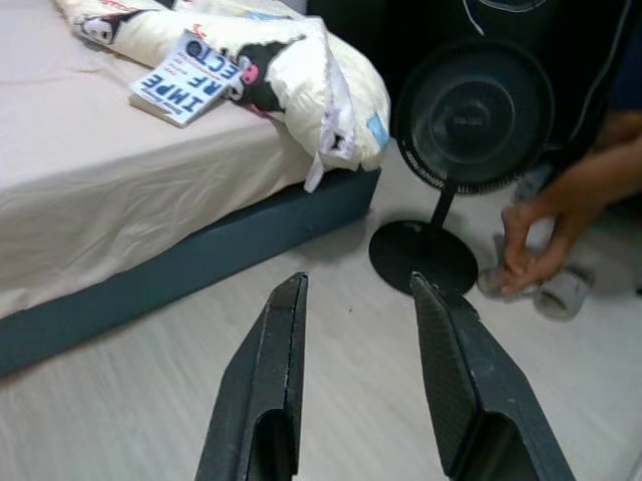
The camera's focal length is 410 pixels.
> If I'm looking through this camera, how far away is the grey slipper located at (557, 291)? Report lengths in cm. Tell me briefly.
Roughly 120.8 cm from the viewpoint.
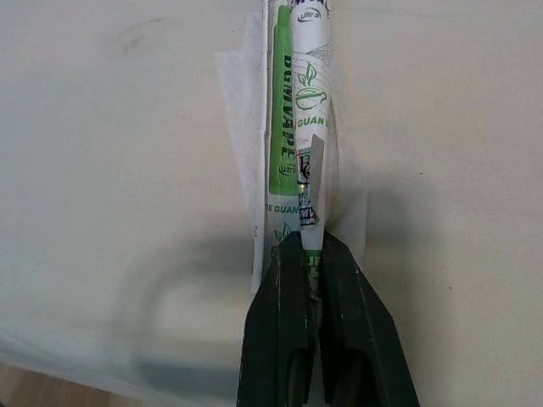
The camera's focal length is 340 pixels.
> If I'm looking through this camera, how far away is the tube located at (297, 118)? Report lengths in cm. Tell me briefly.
Roughly 9.8 cm from the viewpoint.
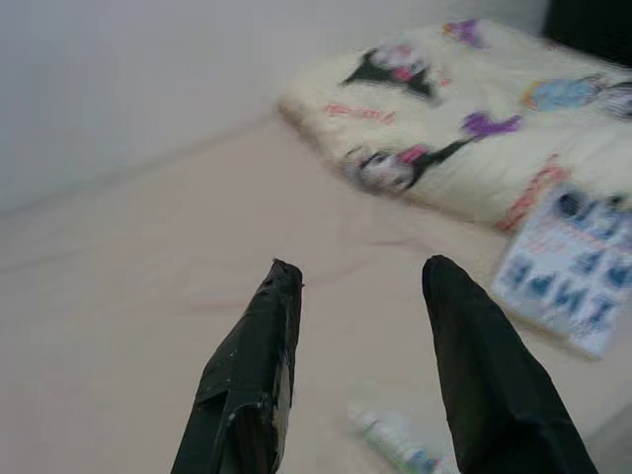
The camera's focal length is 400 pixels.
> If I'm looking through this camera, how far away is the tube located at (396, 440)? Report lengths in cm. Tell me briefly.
Roughly 44.7 cm from the viewpoint.
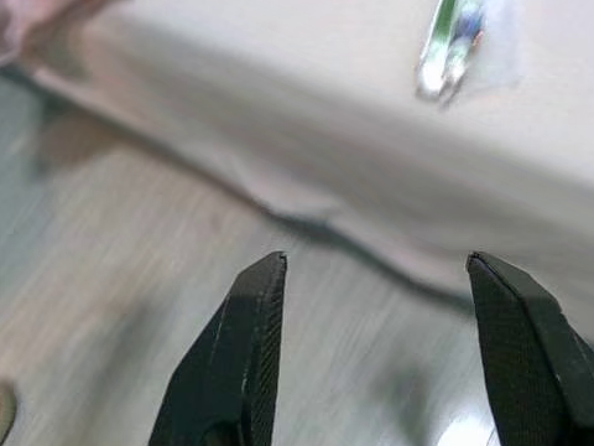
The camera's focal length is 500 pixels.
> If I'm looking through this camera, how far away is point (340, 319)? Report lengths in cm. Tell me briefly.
Roughly 71.6 cm from the viewpoint.
